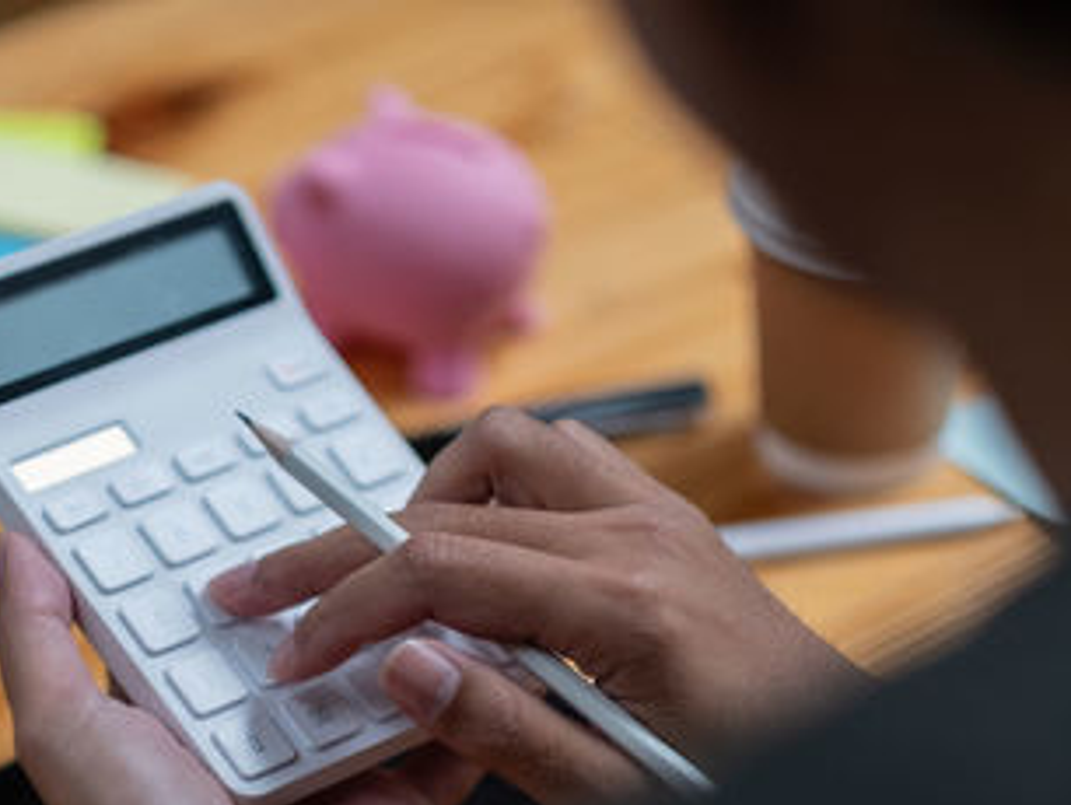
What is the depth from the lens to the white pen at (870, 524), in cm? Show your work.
Edge pixels: (728, 545), (1016, 509)
Real span across the view ≈ 12.7 cm
Span in the image = √((1016 - 728)² + (545 - 509)²) = 290 px
Focal length ≈ 2130 px
Distance = focal length × real span / span in the image = 2130 × 12.7 / 290 = 93.3 cm
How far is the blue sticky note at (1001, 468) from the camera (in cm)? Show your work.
Edge pixels: (971, 396), (1053, 526)
Real span across the view ≈ 7.0 cm
Span in the image = √((1053 - 971)² + (526 - 396)²) = 154 px
Distance = focal length × real span / span in the image = 2130 × 7.0 / 154 = 96.8 cm
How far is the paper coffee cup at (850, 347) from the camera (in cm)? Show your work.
Edge pixels: (748, 171), (787, 482)
Real span across the view ≈ 13.9 cm
Span in the image = √((787 - 748)² + (482 - 171)²) = 313 px
Distance = focal length × real span / span in the image = 2130 × 13.9 / 313 = 94.6 cm
